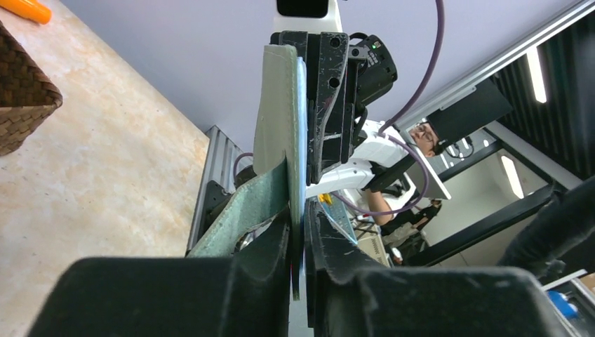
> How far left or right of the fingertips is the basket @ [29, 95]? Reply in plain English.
About 27.0 cm to the left, I think.
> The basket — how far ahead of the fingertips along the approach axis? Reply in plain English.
About 16.5 cm, forward only.
